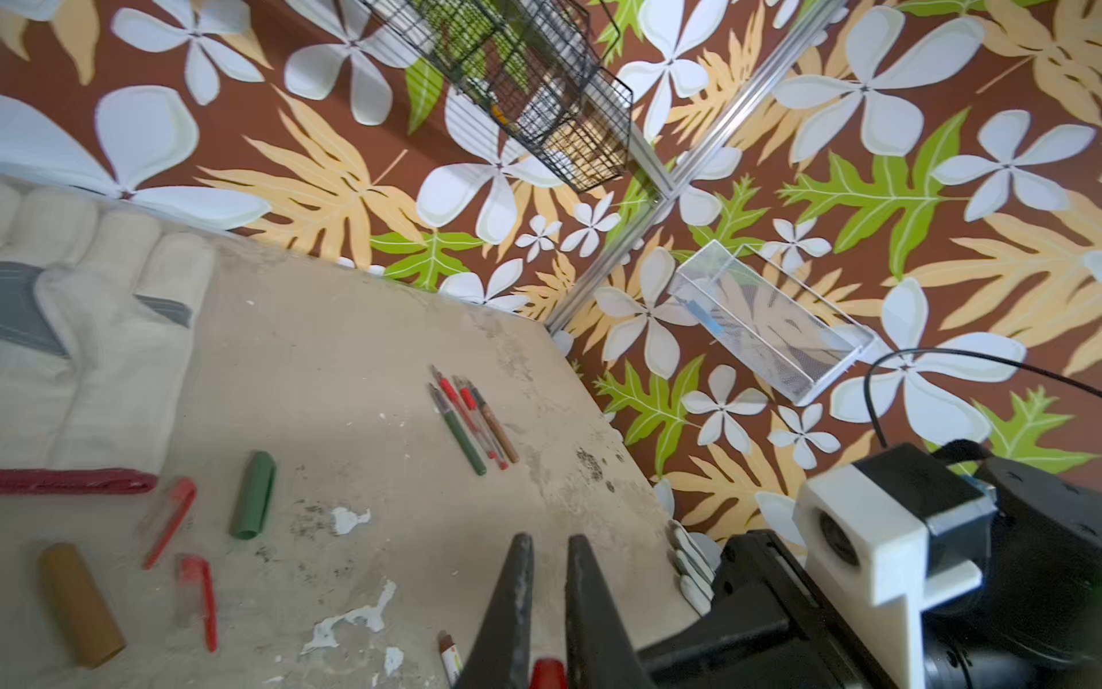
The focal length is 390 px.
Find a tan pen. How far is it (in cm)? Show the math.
Position in the image: (484, 407)
Edge pixels: (470, 386), (517, 462)
Apparent span = sqrt((517 - 470)^2 + (462 - 386)^2) = 89 px
Physical span ≈ 11.3 cm
Distance = focal length * physical span / apparent span = 390 * 11.3 / 89 = 49.5 cm
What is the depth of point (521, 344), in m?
0.740
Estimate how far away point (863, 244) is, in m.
0.622
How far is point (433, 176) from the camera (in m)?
0.543
